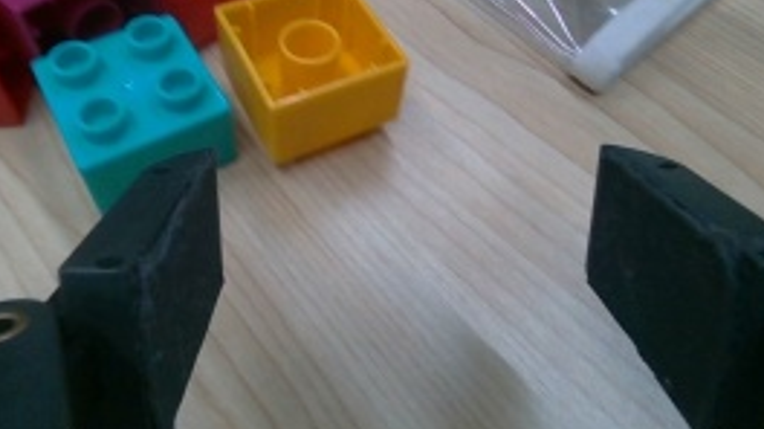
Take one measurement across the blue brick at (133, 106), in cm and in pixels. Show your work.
Physical size ≈ 3.0 cm
Endpoints: (62, 134), (210, 77)
Apparent size = √((210 - 62)² + (134 - 77)²) = 159 px
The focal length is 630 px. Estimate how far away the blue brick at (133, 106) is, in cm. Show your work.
Depth = focal length × physical size / apparent size = 630 × 3.0 / 159 = 11.9 cm
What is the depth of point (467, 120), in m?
0.15
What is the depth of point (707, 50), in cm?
17.5
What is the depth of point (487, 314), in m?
0.13
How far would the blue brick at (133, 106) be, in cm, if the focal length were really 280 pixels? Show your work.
Depth = focal length × physical size / apparent size = 280 × 3.0 / 159 = 5.3 cm
